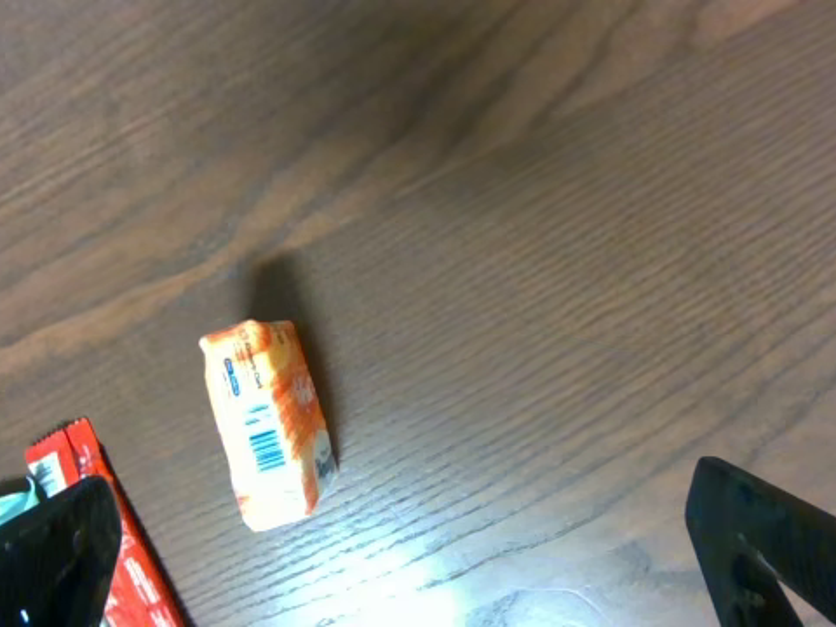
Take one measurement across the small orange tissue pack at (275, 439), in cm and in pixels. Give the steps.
Real span ~ 7.4 cm
Opposite edges: (244, 322), (296, 519)
Span in the image = sqrt((296 - 244)**2 + (519 - 322)**2) = 204 px
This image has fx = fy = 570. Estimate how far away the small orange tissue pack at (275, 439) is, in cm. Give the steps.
Distance = focal length * real span / span in the image = 570 * 7.4 / 204 = 20.7 cm
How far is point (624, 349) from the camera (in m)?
0.24
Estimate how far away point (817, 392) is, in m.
0.24
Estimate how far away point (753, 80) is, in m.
0.24
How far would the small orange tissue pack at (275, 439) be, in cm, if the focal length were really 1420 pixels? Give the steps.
Distance = focal length * real span / span in the image = 1420 * 7.4 / 204 = 51.5 cm
